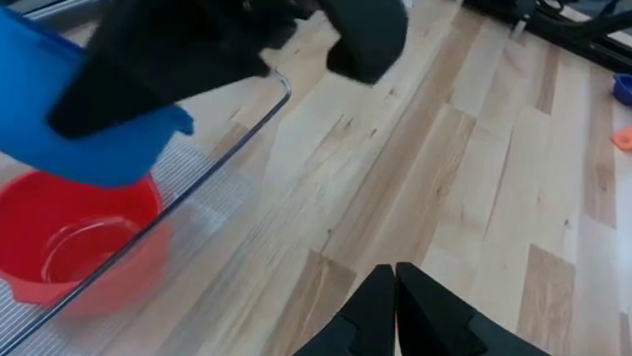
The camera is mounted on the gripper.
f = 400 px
to line up with the gripper, the red cup at pixel (66,237) should go in the frame to the right.
The red cup at pixel (66,237), compared to the basket at pixel (225,148), appears on the left side in the image.
Looking at the image, the red cup at pixel (66,237) is positioned relative to the basket at pixel (225,148) in this vertical direction: down.
